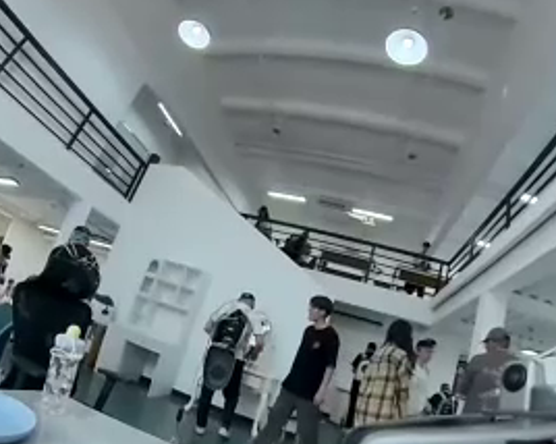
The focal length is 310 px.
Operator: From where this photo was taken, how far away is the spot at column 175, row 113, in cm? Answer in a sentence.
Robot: Relative to the camera, the spot at column 175, row 113 sits at a depth of 624.9 cm.
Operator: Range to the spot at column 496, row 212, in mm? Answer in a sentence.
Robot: The spot at column 496, row 212 sits 3576 mm from the camera.
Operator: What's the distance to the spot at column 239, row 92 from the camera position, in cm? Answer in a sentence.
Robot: The spot at column 239, row 92 appears at a camera distance of 645.4 cm.
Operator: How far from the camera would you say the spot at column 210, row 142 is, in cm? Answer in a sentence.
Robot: The camera sees the spot at column 210, row 142 at a depth of 739.2 cm.
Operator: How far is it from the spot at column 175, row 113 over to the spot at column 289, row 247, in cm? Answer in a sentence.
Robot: Between the spot at column 175, row 113 and the spot at column 289, row 247, the distance is 350.9 cm.
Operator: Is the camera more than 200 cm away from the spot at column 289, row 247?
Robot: yes
